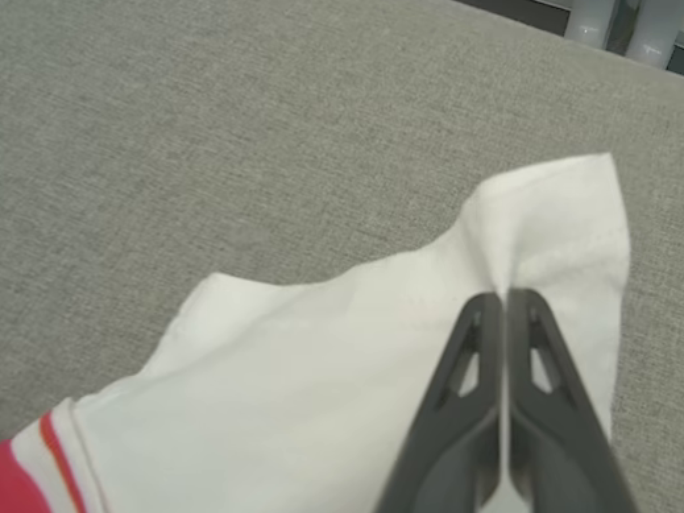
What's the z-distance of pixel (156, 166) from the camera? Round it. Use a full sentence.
As far as I can tell, pixel (156, 166) is 24 cm from the camera.
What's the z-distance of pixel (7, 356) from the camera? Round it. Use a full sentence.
As far as I can tell, pixel (7, 356) is 22 cm from the camera.
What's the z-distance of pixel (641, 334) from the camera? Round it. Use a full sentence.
As far as I can tell, pixel (641, 334) is 19 cm from the camera.
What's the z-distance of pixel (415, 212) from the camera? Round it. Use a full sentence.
As far as I can tell, pixel (415, 212) is 22 cm from the camera.
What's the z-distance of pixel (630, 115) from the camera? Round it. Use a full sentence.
As far as I can tell, pixel (630, 115) is 23 cm from the camera.
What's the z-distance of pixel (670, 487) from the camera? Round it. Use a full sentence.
As far as I can tell, pixel (670, 487) is 17 cm from the camera.
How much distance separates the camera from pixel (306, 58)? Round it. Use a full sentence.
From the viewpoint of this photo, pixel (306, 58) is 26 cm away.
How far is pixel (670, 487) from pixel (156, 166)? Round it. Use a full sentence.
The estimated distance from pixel (156, 166) to pixel (670, 487) is 20 cm.
